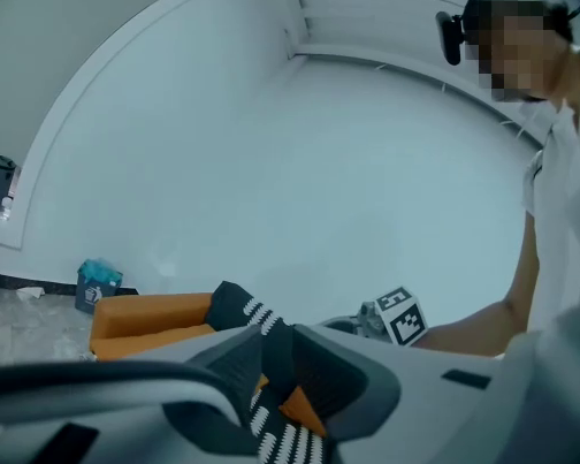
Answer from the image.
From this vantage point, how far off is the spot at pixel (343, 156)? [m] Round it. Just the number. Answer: 0.97
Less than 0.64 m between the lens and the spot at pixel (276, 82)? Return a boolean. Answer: False
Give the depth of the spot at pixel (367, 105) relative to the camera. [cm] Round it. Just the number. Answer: 103
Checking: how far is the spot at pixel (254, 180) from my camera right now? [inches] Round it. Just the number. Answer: 42
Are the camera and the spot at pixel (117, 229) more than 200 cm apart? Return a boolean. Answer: False
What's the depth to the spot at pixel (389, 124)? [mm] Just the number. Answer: 953
